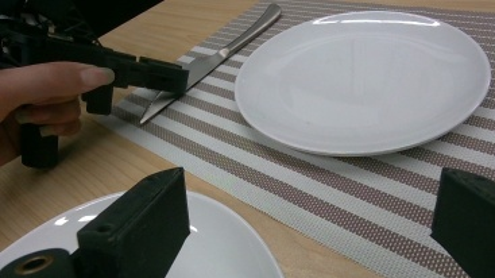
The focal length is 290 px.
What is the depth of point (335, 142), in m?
0.199
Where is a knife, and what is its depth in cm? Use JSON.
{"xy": [201, 66], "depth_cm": 31.7}
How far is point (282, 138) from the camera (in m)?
0.203
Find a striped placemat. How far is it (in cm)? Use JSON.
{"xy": [356, 201], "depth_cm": 18.0}
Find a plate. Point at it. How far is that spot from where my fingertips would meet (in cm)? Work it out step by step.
Where the fingertips would meet: at (308, 178), depth ≈ 11.2 cm
Plate: at (368, 80), depth ≈ 25.1 cm
Ahead = object depth − fingertip depth = 25.1 − 11.2 = 13.9 cm
Right of the fingertips ≈ 6.3 cm
Down from the fingertips ≈ -7.6 cm
Distance = √(ahead² + right² + down²) = √(13.9² + 6.3² + (-7.6)²) = 17.0 cm
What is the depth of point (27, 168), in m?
0.265
